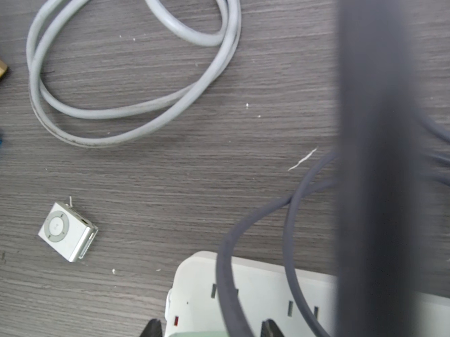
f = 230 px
With one ping from a sonar on the camera, would it pick up the echo off the silver player before the one off the power strip?
[A] yes
[B] no
B

If the power strip were packed so it is in the same image column as the silver player, would that mean pushing it right?
[A] yes
[B] no
B

To move the view from the power strip over to the silver player, should the camera pan right or left?
[A] left
[B] right
A

By the rule that equal-sized things look smaller with distance, which of two equal-sized objects at these positions would seem smallest, the power strip or the silver player?
[A] the power strip
[B] the silver player
B

If the photo is revealed on screen with an upward wipe, which of the silver player or the power strip shows up first?
[A] the silver player
[B] the power strip
B

